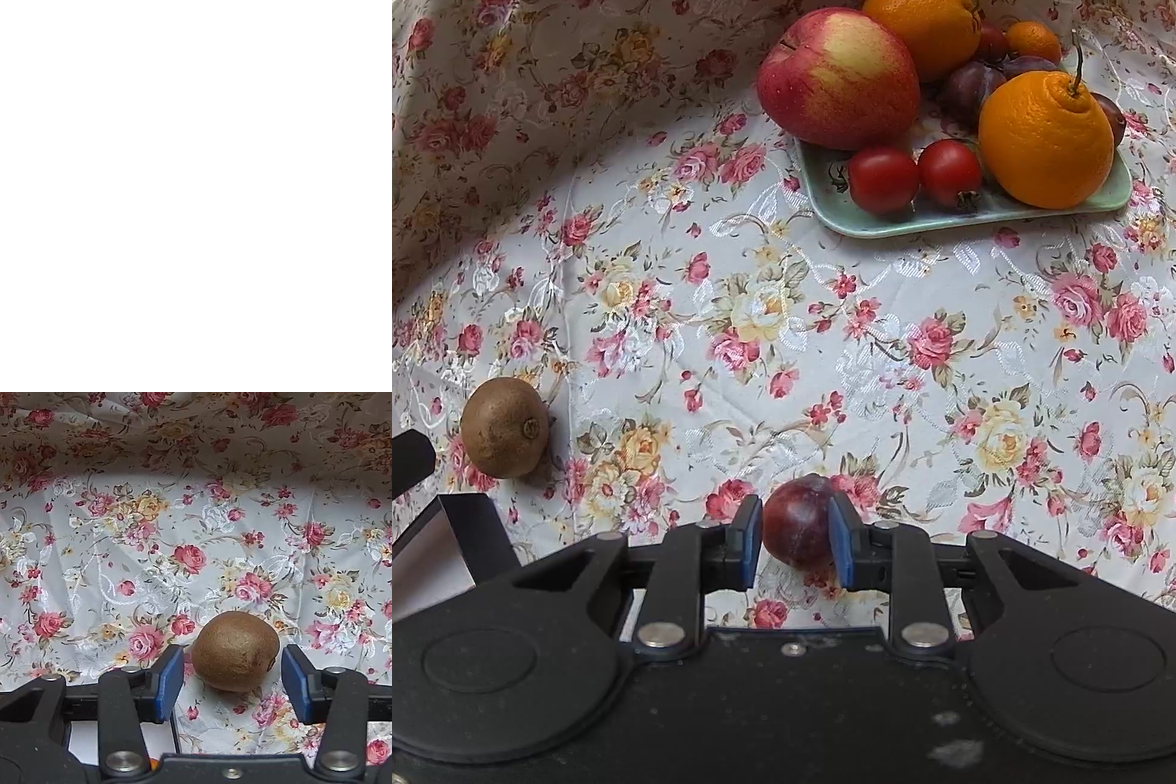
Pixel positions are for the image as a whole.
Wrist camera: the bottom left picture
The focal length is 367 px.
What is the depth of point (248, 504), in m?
0.303
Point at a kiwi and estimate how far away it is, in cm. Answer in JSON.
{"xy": [235, 650], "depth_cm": 21.3}
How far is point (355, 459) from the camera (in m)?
0.306
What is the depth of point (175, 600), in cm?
26.3
